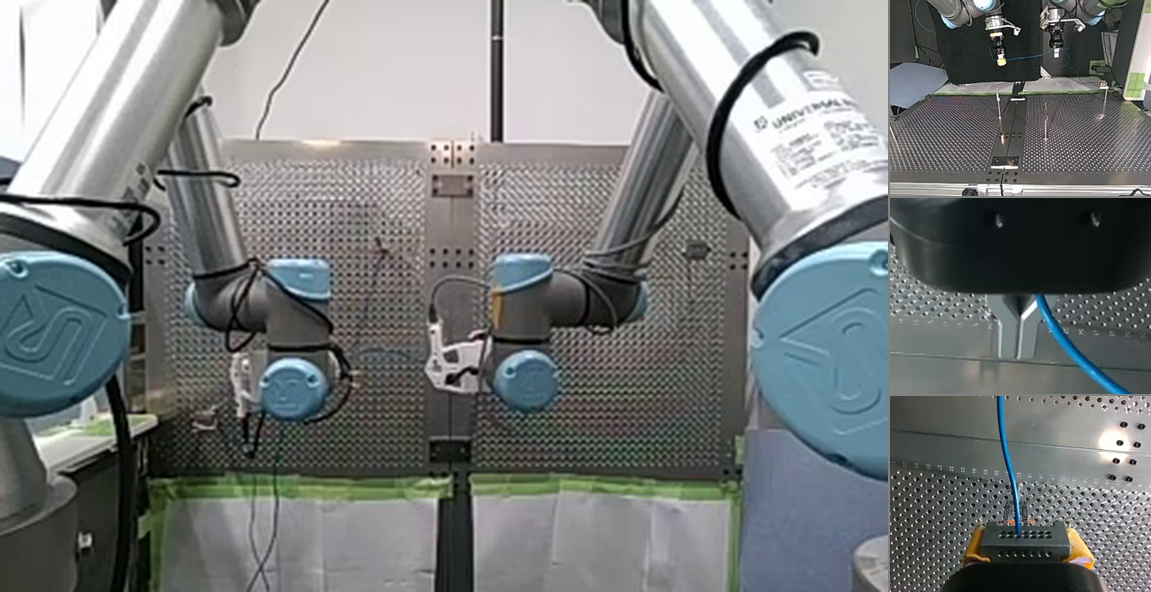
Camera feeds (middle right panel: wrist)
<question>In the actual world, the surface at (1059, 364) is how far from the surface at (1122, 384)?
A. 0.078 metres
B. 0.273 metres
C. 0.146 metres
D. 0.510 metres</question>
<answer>A. 0.078 metres</answer>
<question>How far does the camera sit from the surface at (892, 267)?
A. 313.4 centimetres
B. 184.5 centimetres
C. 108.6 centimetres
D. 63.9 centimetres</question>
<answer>D. 63.9 centimetres</answer>
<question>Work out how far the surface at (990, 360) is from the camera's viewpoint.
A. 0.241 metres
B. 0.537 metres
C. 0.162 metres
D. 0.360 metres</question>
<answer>B. 0.537 metres</answer>
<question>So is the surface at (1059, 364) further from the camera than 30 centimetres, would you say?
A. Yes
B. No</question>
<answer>A. Yes</answer>
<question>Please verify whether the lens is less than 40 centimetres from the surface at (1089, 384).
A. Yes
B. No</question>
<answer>B. No</answer>
